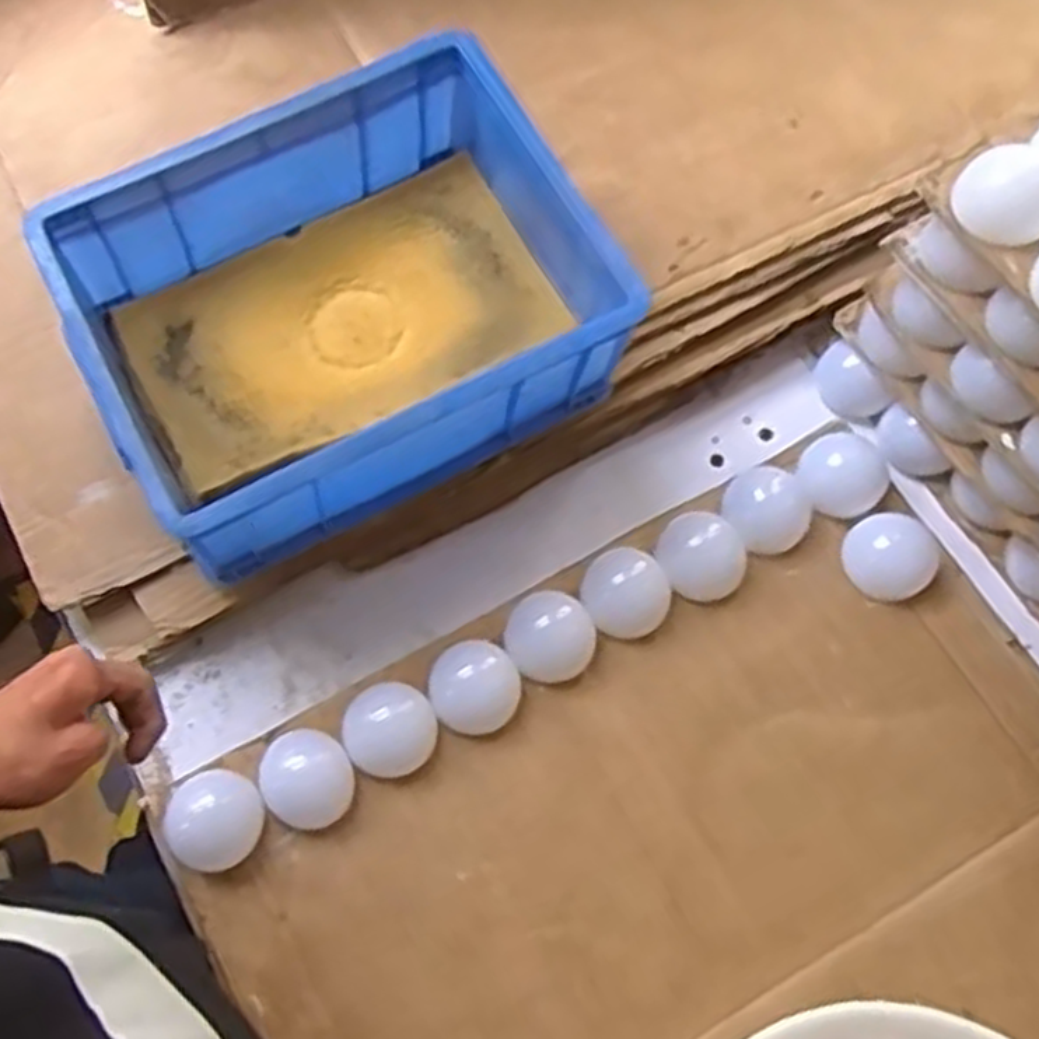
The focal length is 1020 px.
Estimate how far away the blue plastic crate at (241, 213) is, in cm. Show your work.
Endpoints: (99, 413), (576, 184)
Actual size ≈ 37.3 cm
Apparent size = √((576 − 99)² + (413 − 184)²) = 529 px
Depth = focal length × actual size ÷ apparent size = 1020 × 37.3 ÷ 529 = 71.9 cm
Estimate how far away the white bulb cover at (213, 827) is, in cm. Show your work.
Endpoints: (213, 768), (213, 874)
Actual size ≈ 7.3 cm
Apparent size = 874 − 768 = 106 px
Depth = focal length × actual size ÷ apparent size = 1020 × 7.3 ÷ 106 = 70.2 cm
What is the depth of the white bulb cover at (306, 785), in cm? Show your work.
Endpoints: (306, 728), (306, 831)
Actual size ≈ 7.1 cm
Apparent size = 831 − 728 = 103 px
Depth = focal length × actual size ÷ apparent size = 1020 × 7.1 ÷ 103 = 70.3 cm
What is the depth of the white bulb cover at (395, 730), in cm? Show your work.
Endpoints: (389, 681), (389, 779)
Actual size ≈ 6.9 cm
Apparent size = 779 − 681 = 98 px
Depth = focal length × actual size ÷ apparent size = 1020 × 6.9 ÷ 98 = 71.8 cm
